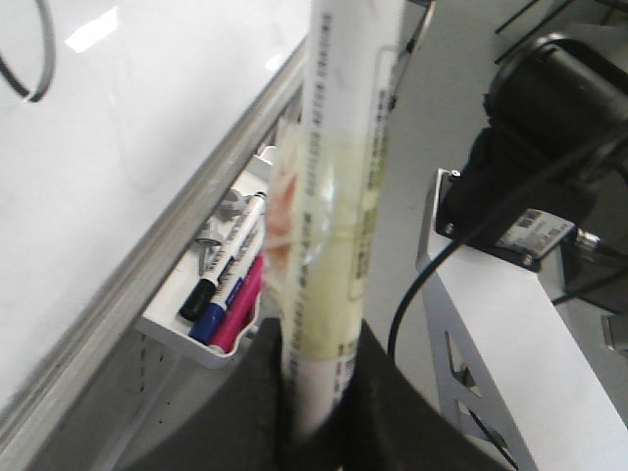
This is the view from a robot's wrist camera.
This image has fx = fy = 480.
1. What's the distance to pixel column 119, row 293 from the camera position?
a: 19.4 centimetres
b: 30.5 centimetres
a
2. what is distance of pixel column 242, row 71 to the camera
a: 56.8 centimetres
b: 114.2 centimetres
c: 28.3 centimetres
c
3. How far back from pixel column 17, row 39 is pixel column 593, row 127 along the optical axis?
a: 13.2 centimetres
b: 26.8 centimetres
a
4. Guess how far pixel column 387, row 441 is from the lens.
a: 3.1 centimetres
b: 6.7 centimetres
b
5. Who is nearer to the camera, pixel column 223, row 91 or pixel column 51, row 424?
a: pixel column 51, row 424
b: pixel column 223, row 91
a
